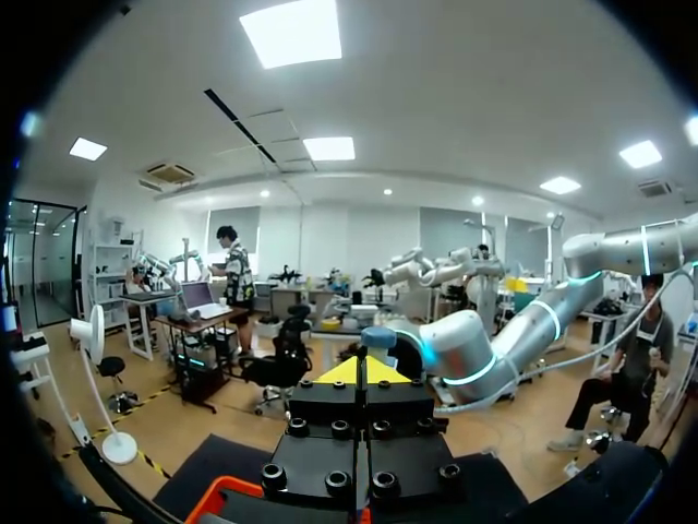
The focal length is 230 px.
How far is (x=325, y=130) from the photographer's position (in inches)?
85.59

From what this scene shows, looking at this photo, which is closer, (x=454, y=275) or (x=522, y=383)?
(x=454, y=275)

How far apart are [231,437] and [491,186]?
184.11 inches

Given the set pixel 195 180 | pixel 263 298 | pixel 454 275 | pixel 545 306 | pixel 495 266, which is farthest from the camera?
pixel 263 298

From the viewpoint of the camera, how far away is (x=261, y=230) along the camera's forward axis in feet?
15.72

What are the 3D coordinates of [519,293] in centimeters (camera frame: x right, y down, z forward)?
(168.0, 20.9, 202.3)

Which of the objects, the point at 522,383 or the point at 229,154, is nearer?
the point at 522,383

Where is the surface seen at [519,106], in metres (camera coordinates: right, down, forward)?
(1.421, -1.490, 1.279)

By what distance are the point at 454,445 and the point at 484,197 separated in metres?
4.07

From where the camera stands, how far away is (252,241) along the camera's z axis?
4886 millimetres

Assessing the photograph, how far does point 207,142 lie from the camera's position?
78.79 inches

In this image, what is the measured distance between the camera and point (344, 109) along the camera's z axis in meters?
1.80

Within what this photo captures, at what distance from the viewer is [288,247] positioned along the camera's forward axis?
4.79 meters

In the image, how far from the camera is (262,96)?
1441 mm

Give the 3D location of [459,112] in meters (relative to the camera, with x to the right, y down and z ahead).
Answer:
(0.942, -1.521, 1.660)

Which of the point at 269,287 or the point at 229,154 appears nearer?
the point at 229,154

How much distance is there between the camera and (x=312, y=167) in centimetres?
323.6

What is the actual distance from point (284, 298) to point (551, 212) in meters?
5.99

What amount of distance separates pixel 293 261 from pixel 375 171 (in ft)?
8.39

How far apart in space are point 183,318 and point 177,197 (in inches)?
138.22

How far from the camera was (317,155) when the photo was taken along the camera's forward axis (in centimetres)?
272.3

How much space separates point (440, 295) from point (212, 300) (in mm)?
3983

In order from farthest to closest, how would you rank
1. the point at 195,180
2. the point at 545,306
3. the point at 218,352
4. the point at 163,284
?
the point at 195,180 > the point at 163,284 > the point at 218,352 > the point at 545,306
